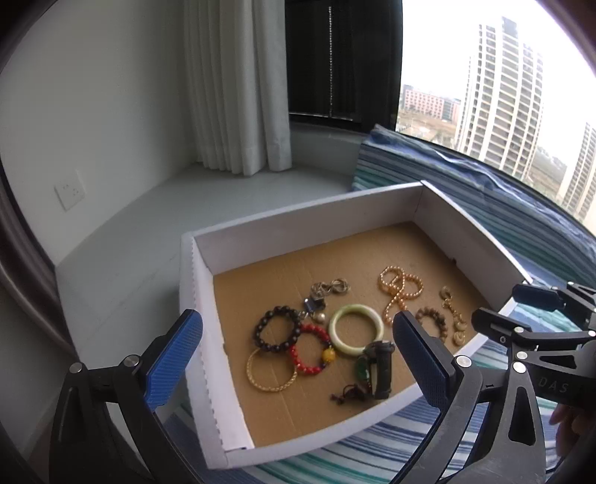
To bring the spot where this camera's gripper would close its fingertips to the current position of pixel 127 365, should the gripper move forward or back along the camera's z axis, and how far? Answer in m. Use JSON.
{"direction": "back", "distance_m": 0.069}

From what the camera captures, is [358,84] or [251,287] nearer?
[251,287]

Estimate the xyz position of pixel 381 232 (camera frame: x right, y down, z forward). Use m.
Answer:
(0.181, -0.028, 0.460)

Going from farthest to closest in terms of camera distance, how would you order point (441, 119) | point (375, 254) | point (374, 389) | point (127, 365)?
point (441, 119) → point (375, 254) → point (374, 389) → point (127, 365)

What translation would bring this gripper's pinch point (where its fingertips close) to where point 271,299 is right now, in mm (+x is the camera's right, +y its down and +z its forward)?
(-38, 48, 224)

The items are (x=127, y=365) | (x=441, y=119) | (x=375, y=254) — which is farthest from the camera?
(x=441, y=119)

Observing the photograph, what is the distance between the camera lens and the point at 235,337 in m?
0.306

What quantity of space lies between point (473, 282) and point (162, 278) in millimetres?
609

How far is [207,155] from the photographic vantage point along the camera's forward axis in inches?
27.74

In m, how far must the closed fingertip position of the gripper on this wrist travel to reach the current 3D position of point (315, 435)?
0.120

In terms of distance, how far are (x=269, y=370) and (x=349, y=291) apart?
175mm

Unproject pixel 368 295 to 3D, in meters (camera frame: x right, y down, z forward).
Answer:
(0.117, 0.079, 0.350)

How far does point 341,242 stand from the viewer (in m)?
0.441

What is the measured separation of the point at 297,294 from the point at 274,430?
20.9 centimetres

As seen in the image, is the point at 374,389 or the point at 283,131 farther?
the point at 283,131

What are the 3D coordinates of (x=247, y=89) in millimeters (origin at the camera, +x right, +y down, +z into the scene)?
(-128, -418, 500)

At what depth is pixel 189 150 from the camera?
2.513ft

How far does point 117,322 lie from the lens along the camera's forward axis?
32.0 cm

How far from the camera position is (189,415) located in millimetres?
214

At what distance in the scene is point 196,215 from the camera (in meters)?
0.543

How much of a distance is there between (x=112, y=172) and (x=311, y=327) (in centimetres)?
73.4

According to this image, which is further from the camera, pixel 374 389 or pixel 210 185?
pixel 210 185

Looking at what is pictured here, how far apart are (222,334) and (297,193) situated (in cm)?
40.8

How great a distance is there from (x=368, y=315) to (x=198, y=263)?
0.864 ft

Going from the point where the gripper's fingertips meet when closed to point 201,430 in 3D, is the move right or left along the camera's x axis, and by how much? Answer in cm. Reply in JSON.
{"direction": "left", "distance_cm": 8.0}

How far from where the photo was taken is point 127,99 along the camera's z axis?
1.504 ft

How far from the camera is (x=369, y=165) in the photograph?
1.851ft
